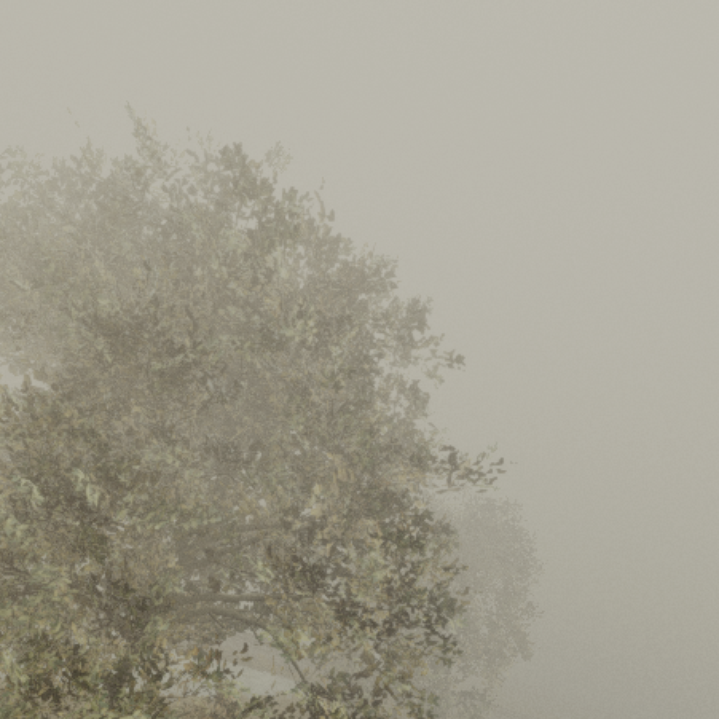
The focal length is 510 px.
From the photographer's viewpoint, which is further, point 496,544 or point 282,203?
point 496,544

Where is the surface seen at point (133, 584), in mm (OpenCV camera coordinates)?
(-4803, 4767, 10017)

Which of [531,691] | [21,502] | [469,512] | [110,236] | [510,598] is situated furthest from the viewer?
[531,691]

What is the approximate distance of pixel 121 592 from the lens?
8046mm

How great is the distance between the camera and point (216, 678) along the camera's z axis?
26.0 feet

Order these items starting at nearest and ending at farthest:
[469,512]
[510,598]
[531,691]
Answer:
[510,598]
[469,512]
[531,691]

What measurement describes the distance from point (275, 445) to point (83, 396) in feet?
12.9

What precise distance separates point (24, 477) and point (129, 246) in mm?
5248

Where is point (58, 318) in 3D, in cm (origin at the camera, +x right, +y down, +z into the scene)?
(-598, -78, 990)

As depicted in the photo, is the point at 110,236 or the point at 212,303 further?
the point at 110,236

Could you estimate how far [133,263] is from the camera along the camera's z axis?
11.7 m

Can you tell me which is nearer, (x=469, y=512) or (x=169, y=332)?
(x=169, y=332)

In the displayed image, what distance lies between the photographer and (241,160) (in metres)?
9.04

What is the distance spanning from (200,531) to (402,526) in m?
4.54

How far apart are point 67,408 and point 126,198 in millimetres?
4330

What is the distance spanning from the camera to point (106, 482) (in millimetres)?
8340

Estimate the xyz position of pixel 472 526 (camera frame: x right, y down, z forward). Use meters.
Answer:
(5.76, 8.73, 25.81)

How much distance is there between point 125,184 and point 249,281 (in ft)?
18.5

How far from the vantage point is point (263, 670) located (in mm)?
29211

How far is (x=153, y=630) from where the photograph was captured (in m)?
7.99

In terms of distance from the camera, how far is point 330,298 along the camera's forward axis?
437 inches

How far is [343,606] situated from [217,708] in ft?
21.1

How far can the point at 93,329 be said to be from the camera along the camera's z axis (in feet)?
28.3
